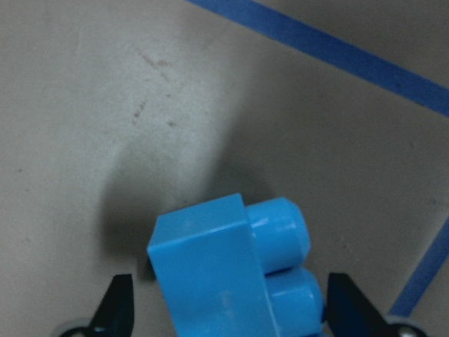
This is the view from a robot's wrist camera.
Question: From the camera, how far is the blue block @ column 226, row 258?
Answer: The blue block @ column 226, row 258 sits about 12.6 cm away.

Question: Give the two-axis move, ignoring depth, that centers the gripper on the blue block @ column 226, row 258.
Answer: 0.5 cm to the left and 2.4 cm up, then it's aligned.

